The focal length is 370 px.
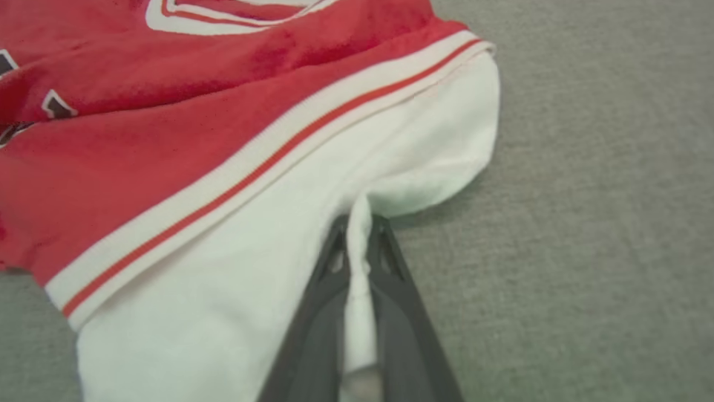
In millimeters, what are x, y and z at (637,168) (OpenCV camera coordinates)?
(84, -10, 106)

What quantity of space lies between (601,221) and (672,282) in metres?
0.02

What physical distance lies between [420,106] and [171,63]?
0.09 metres

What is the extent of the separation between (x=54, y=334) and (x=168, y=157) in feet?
0.20

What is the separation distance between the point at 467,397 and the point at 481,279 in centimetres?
2.9

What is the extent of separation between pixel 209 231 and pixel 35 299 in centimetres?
6.2

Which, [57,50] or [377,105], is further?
[57,50]

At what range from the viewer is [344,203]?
101mm

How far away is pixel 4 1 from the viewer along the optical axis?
7.34 inches

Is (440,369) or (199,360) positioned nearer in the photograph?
(440,369)

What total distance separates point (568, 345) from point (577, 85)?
0.09 metres

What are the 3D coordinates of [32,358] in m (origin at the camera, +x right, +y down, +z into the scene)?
(-0.093, 0.045, 0.102)

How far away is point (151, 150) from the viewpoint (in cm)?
12.3

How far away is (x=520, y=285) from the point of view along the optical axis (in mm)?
94

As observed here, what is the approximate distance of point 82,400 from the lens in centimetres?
9.4

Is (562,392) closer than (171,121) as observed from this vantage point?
Yes

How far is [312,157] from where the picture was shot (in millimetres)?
114

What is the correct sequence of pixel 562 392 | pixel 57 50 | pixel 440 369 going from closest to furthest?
pixel 440 369 < pixel 562 392 < pixel 57 50

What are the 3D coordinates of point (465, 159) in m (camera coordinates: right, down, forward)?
(0.033, -0.013, 0.111)

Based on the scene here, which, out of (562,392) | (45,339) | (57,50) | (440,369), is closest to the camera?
(440,369)

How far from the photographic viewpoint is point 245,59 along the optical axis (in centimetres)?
12.9

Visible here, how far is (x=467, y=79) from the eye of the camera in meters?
0.12

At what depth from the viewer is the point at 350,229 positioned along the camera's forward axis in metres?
0.09
